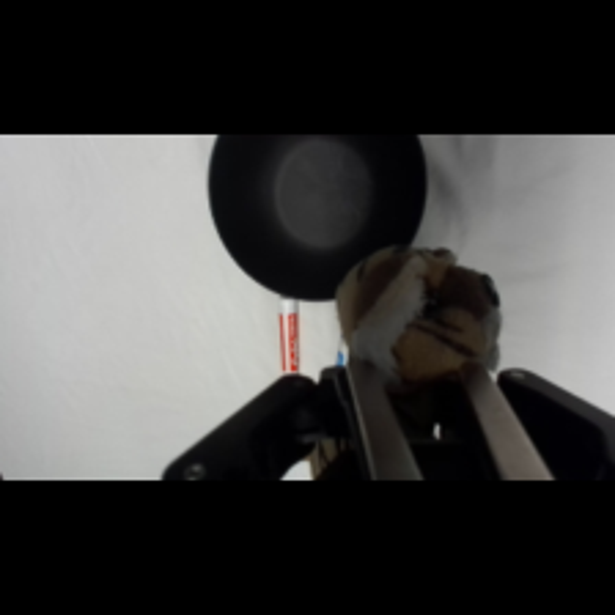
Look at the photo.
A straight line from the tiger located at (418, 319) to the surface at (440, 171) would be 23.5 centimetres long.
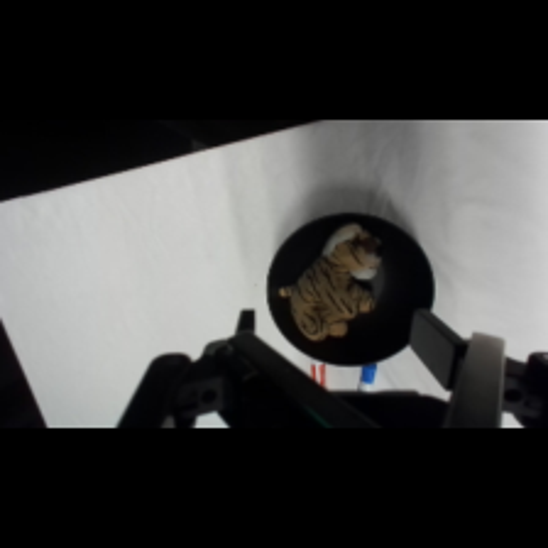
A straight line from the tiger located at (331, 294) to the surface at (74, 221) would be 37.6 centimetres long.
